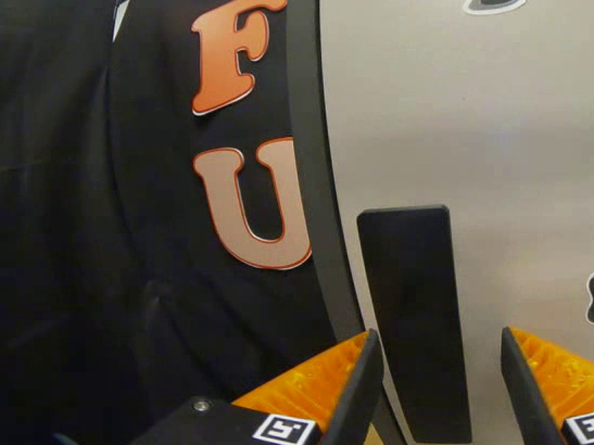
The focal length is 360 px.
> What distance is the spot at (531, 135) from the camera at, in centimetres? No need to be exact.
10 cm
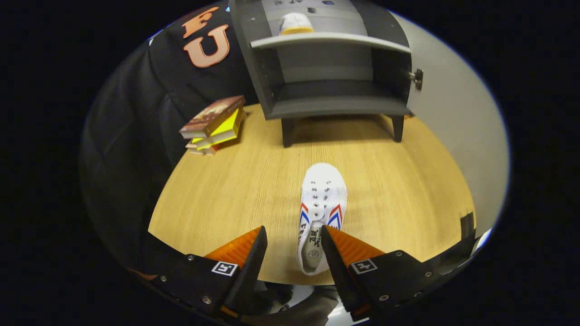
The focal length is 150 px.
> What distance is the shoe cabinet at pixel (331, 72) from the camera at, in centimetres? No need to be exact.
42 cm
